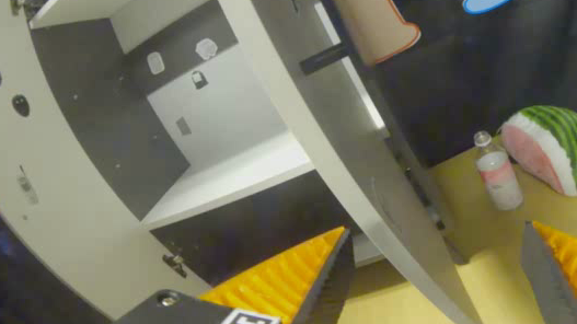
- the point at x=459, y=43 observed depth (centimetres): 77
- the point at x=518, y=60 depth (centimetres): 75
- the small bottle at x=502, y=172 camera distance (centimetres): 46
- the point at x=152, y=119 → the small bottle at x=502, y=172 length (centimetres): 69
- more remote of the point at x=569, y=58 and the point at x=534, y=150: point at x=569, y=58
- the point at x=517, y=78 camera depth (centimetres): 78
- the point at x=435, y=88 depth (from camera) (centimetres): 86
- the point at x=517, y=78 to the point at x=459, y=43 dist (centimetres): 21
